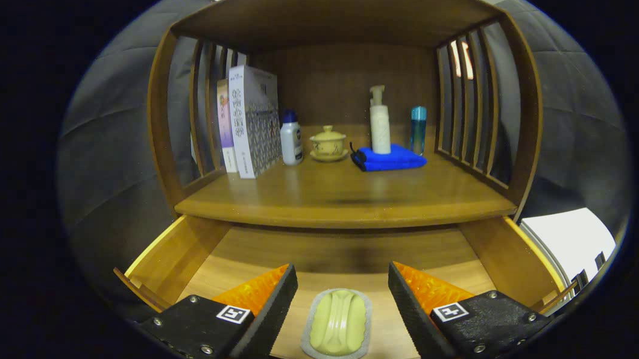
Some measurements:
> Depth to the blue cloth at (x=392, y=158), please.
1) 0.212 metres 2) 0.598 metres 3) 0.356 metres 4) 1.003 metres
3
> Camera-wise, the lidded cup at (x=328, y=142) or the point at (x=244, y=94), which is closer?
1) the lidded cup at (x=328, y=142) 2) the point at (x=244, y=94)
2
> I'm trying to figure out if the bench at (x=344, y=199) or the small white bottle at (x=291, y=138) is closer to the camera. Which?
1) the small white bottle 2) the bench
2
> I need to know if the point at (x=359, y=225) is closer than 0.4 metres to the camera.
1) No 2) Yes
2
> Of the two, the point at (x=374, y=197) and the blue bottle at (x=418, y=130), which is closest to the camera?
1) the blue bottle at (x=418, y=130) 2) the point at (x=374, y=197)
2
